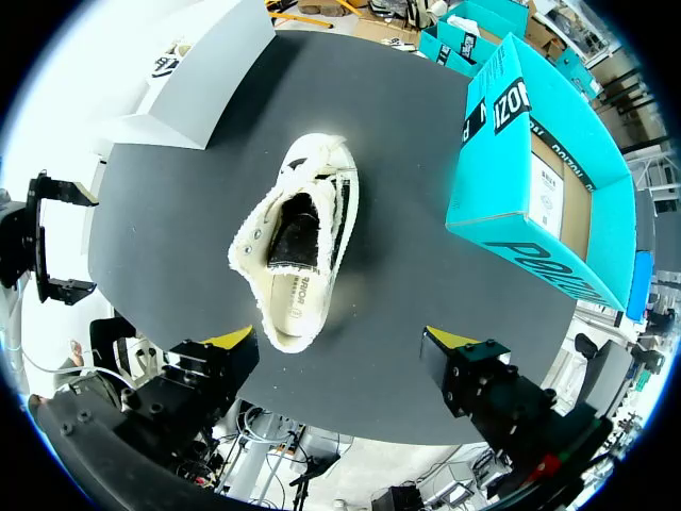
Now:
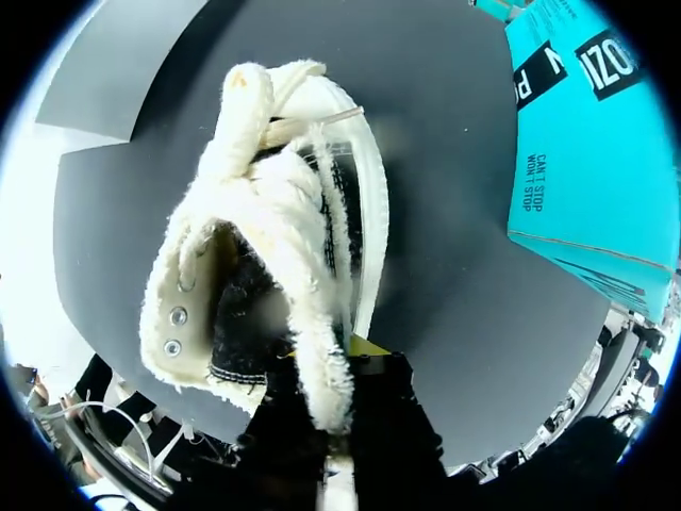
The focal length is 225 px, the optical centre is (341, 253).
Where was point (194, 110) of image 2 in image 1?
[258, 140]
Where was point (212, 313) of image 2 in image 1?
[277, 241]
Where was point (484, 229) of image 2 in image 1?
[427, 223]
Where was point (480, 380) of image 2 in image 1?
hidden
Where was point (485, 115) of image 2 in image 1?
[433, 155]
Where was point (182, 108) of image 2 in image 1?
[249, 137]
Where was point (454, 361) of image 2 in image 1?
[413, 313]
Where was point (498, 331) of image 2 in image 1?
[446, 295]
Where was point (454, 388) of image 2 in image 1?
[417, 339]
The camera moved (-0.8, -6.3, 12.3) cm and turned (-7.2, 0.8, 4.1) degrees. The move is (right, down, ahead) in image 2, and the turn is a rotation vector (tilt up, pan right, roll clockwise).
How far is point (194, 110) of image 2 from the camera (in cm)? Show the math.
Same point in image 1: (258, 140)
Lens distortion: too large to triangulate
Depth by eye ≈ 13.4 cm
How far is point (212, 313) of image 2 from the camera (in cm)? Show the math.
Same point in image 1: (277, 241)
Lens distortion: too large to triangulate
Depth by eye ≈ 9.1 cm
